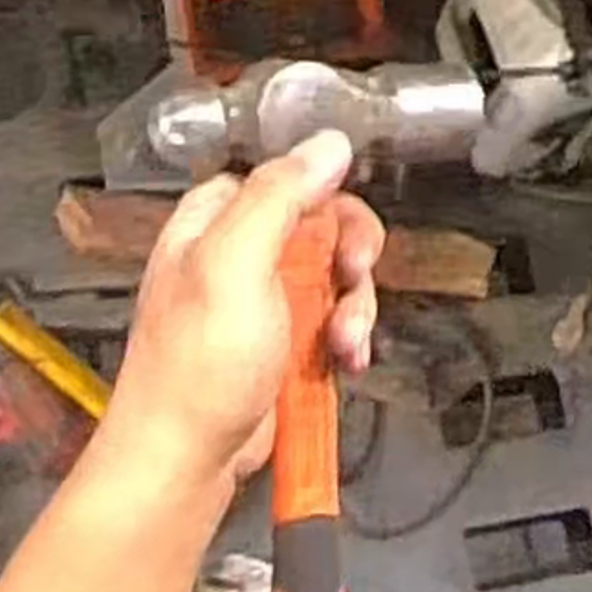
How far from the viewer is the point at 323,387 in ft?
1.49

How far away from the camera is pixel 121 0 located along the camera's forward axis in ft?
4.69

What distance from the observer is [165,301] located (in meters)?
0.41

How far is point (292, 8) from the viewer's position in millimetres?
1053

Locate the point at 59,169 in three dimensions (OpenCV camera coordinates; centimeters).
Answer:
(-21.1, -11.2, 116.0)

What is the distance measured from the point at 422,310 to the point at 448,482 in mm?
147

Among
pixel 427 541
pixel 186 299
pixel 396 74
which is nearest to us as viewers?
pixel 186 299

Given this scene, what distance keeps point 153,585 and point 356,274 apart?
0.415 feet

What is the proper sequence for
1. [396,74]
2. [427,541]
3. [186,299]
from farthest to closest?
[427,541] > [396,74] > [186,299]

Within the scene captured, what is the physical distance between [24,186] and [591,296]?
50.6 centimetres

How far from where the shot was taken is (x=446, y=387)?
1091mm

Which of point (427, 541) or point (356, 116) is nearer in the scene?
point (356, 116)

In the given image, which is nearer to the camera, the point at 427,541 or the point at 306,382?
the point at 306,382

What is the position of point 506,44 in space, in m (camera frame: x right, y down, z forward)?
(0.116, -0.137, 0.713)

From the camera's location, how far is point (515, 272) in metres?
1.11

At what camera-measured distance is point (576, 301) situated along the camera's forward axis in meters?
1.11

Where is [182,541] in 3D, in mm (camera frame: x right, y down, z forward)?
(-38, 82, 424)

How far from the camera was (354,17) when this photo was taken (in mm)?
1050

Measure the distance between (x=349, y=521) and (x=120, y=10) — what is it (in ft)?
2.19

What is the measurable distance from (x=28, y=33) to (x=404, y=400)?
63.0 centimetres

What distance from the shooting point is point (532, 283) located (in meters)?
1.11

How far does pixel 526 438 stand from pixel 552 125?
0.43 meters
